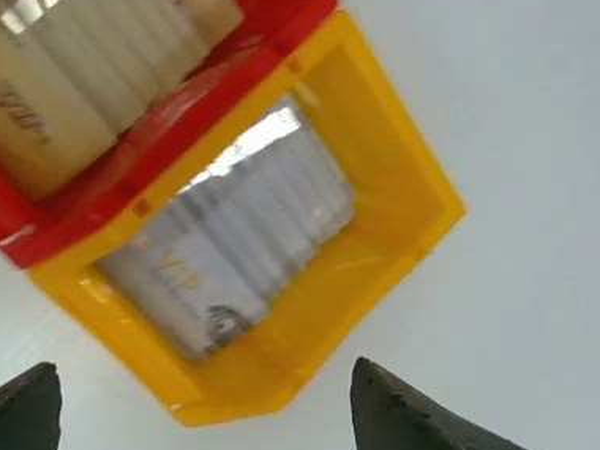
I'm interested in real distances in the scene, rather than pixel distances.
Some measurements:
Please estimate how far point (532, 180) lies from point (40, 431). A rough figure will do.
40 cm

How far into the scene is point (40, 431), counting from the camera? A rough figure will do.
12 cm

I need to know if point (307, 142) is closer than 20 cm to the camera. Return a boolean.
False

What's the camera depth reading for point (532, 180)? A rough figure will do.
45 cm

Which is closer to the camera if you compare point (332, 382) and point (319, 93)?
Point (319, 93)

For this image, determine the depth of point (250, 397). A rough figure will do.
29 cm

